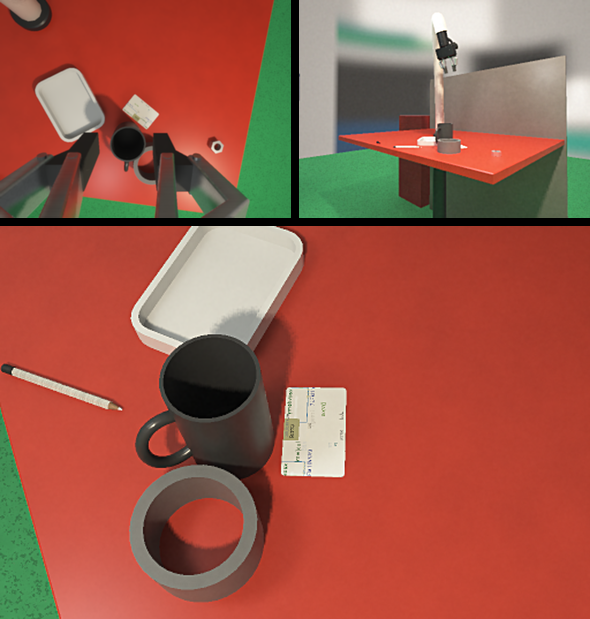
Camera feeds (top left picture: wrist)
- What is the forward (approach-axis) distance from the jaw tips to the tray, in cm? Leave out the unit.
= 33.2
- What is the forward (approach-axis) distance from the jaw tips to the nut, in cm? Leave out the unit.
= 32.3
- What is the forward (approach-axis) distance from the jaw tips to the mug, in cm? Leave out the unit.
= 31.1
- What is the forward (approach-axis) distance from the jaw tips to the card, in cm? Leave out the unit.
= 34.4
- To aim the TCP right at the mug, is that up or down in the image?
= down
